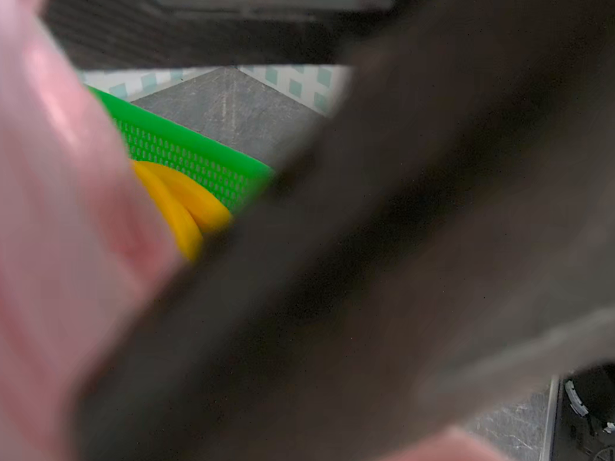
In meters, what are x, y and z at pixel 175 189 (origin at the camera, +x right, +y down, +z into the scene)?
(-0.134, -0.040, 0.439)

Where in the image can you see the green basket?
(174, 148)

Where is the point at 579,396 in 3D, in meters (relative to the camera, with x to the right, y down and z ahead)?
(0.299, 0.171, 0.395)

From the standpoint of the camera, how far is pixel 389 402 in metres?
0.04

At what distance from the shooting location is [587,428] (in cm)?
38.0

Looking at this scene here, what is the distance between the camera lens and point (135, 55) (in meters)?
0.07

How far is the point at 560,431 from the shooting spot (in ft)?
1.24

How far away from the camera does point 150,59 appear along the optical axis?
0.223 ft

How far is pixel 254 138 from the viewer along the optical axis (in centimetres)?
66.6

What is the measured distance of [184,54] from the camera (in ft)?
0.23

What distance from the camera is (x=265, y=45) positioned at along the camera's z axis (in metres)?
0.07
